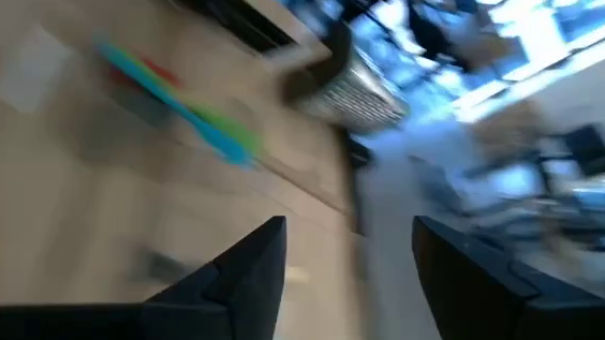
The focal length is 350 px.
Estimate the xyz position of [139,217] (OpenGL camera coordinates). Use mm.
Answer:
(-156, -45, -344)

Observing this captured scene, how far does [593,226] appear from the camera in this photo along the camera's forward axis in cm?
252.4

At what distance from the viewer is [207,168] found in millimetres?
425

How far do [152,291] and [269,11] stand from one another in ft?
1.769

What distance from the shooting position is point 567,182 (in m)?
2.789

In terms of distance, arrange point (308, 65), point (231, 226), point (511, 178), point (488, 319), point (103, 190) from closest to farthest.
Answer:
point (488, 319)
point (103, 190)
point (231, 226)
point (308, 65)
point (511, 178)

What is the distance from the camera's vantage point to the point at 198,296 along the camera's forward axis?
60 millimetres

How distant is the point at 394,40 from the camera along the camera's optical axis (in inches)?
135.93

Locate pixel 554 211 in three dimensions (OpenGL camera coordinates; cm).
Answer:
(205.4, -34.2, -270.7)

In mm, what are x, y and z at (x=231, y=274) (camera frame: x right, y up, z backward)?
(-14, -20, -68)

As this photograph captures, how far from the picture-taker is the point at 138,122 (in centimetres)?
38.3

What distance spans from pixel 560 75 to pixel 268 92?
163.97 inches

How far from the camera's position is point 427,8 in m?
2.545

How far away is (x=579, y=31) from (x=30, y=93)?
457.3 cm

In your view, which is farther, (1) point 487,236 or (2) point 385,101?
(1) point 487,236

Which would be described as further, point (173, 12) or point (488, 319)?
point (173, 12)

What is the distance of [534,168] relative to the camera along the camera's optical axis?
9.882 ft

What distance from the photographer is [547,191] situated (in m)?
2.866

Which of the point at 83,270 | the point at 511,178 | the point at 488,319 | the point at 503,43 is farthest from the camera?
the point at 511,178

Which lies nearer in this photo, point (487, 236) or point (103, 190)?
point (103, 190)

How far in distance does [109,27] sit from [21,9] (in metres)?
0.078

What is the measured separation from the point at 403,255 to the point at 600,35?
314.5 centimetres

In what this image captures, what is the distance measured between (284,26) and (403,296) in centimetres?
204.8
